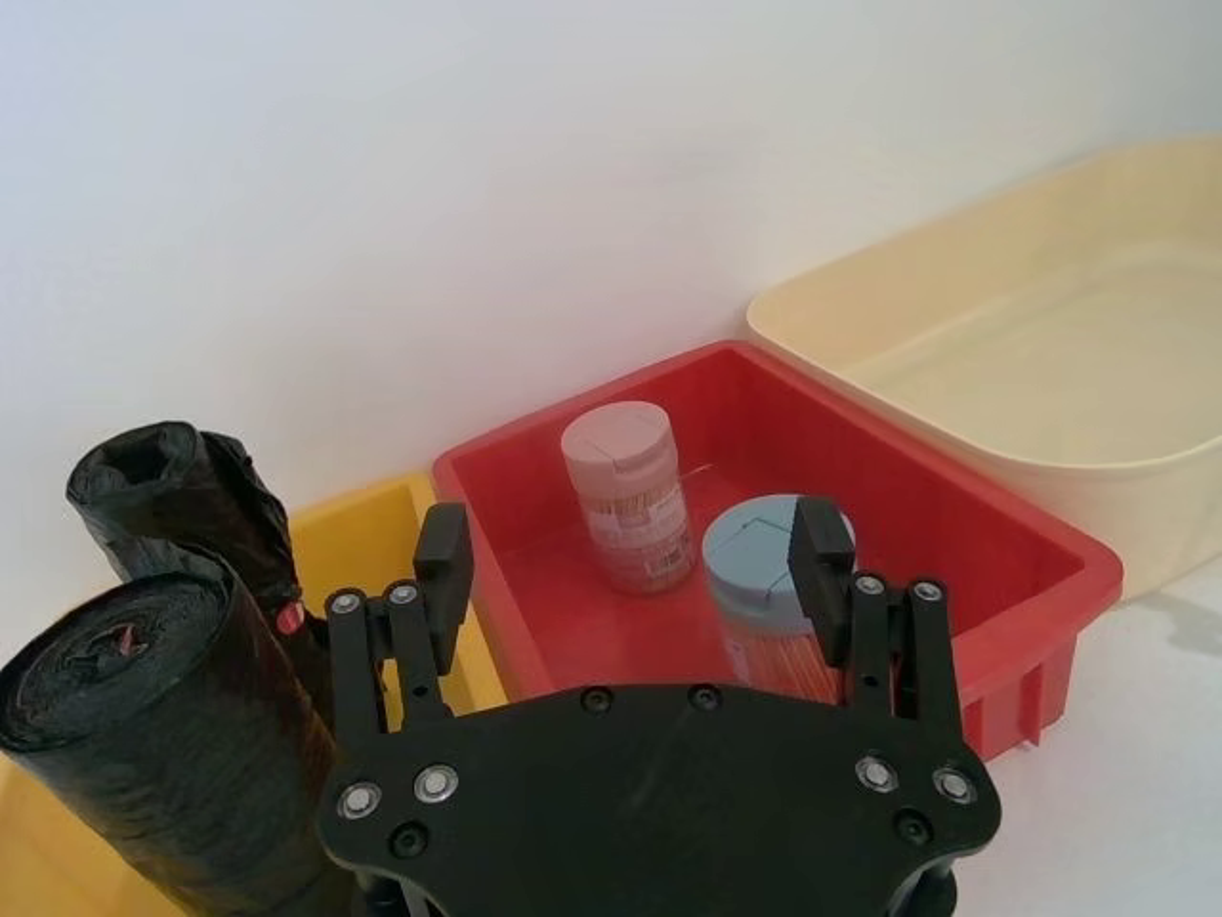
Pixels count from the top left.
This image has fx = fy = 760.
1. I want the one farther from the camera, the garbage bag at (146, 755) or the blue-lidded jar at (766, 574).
the blue-lidded jar
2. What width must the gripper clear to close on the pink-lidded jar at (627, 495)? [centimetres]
4.8 centimetres
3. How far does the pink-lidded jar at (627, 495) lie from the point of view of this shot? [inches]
13.2 inches
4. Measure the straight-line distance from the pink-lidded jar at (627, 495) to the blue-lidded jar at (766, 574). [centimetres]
10.5 centimetres
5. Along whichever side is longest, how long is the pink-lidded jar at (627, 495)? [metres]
0.092 metres
